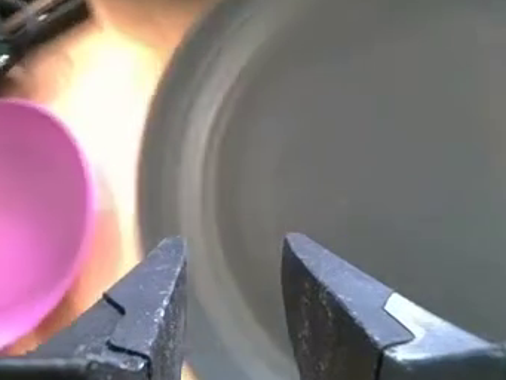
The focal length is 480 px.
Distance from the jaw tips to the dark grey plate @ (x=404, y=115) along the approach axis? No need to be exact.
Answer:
Along the tool axis, the dark grey plate sits beyond the tool tip by 63 millimeters.
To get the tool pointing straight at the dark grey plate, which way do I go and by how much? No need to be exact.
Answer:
Aligning the claw with the dark grey plate in the gripper's frame takes 62 millimeters right and 17 millimeters up.
